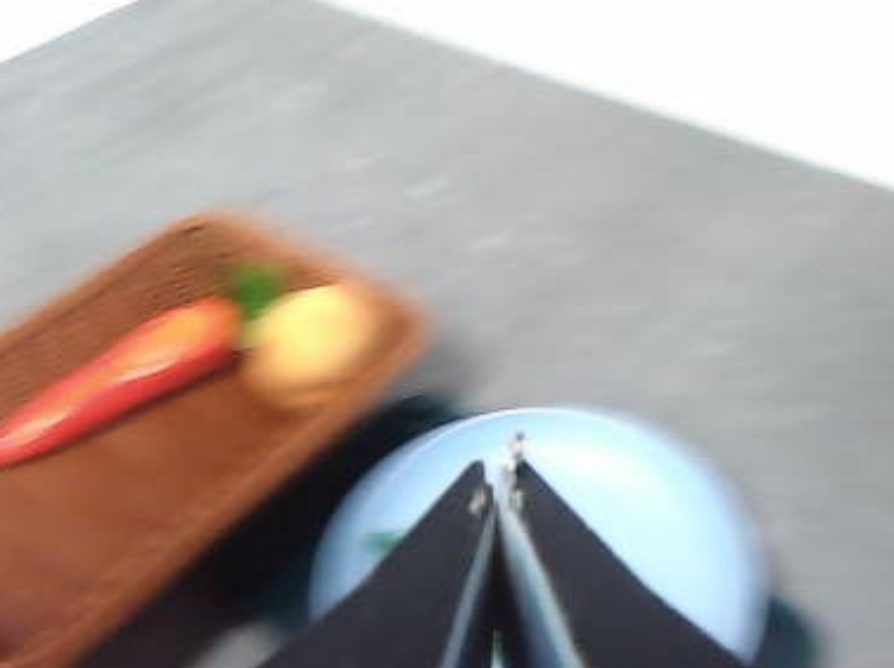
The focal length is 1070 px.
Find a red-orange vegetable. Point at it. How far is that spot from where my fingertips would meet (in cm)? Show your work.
Where the fingertips would meet: at (506, 539), depth ≈ 12.3 cm
Red-orange vegetable: at (186, 344), depth ≈ 59.6 cm
Forward = object depth - fingertip depth = 59.6 - 12.3 = 47.3 cm
Right of the fingertips ≈ -17.5 cm
Down from the fingertips ≈ 0.5 cm
Total distance = sqrt(forward^2 + right^2 + down^2) = sqrt(47.3^2 + (-17.5)^2 + 0.5^2) = 50.4 cm
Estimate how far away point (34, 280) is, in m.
0.718
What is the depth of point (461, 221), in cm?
76.1
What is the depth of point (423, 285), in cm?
71.0
